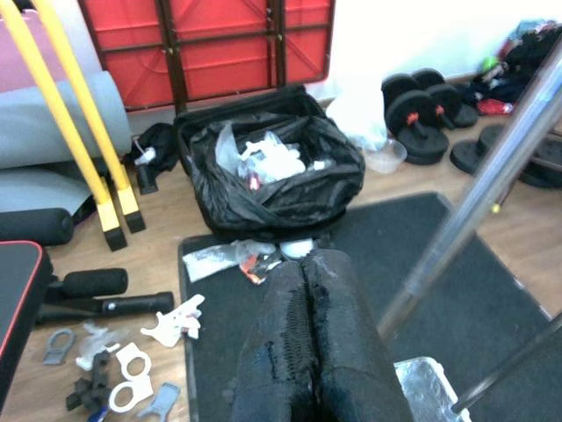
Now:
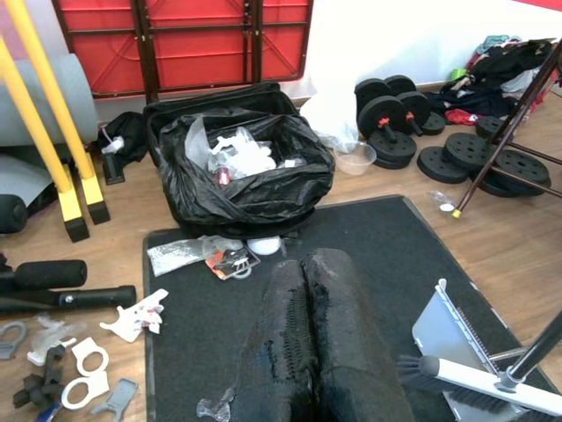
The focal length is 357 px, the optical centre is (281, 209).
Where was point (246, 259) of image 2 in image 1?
[279, 263]
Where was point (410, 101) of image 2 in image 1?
[439, 94]
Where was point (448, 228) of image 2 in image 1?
[487, 224]
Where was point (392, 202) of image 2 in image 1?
[425, 200]
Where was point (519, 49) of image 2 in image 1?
[556, 32]
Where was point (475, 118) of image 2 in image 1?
[511, 107]
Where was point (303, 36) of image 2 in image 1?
[326, 37]
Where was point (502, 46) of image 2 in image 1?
[537, 29]
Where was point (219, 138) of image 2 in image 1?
[247, 143]
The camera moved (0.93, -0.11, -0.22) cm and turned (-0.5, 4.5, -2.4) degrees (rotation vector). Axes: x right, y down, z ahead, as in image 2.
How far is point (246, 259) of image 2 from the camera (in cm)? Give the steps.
Same point in image 1: (279, 263)
Lens distortion: small
Without the rotation = (279, 263) rotated by (0.5, -4.5, 2.4) degrees = (249, 259)
Parallax in x = 249 − 246 = 3 px, too small to triangulate
Depth by eye ≈ 97.5 cm
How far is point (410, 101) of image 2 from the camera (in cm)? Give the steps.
Same point in image 1: (439, 94)
Lens distortion: small
Without the rotation = (439, 94) rotated by (0.5, -4.5, 2.4) degrees = (411, 100)
Parallax in x = 411 − 410 = 1 px, too small to triangulate
Depth by eye ≈ 138.9 cm
